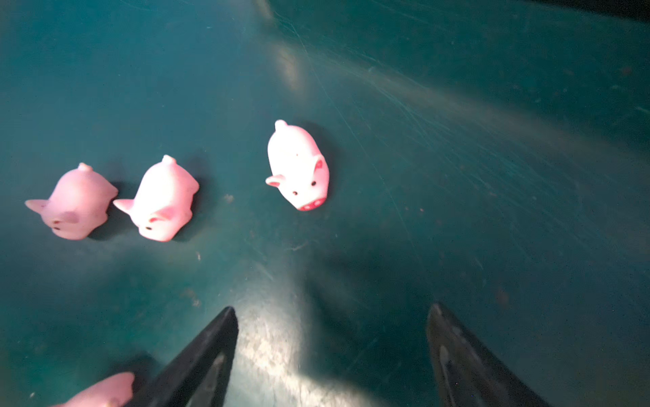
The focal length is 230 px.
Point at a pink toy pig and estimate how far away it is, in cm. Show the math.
Location: (296, 160)
Edges: (269, 164), (328, 167)
Size in pixels = sqrt((328 - 269)**2 + (167 - 164)**2) = 59 px
Physical size ~ 3.3 cm
Depth = focal length * physical size / size in pixels = 230 * 3.3 / 59 = 12.9 cm
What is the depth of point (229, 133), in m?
0.170
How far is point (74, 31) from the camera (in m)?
0.238
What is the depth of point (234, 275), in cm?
14.2
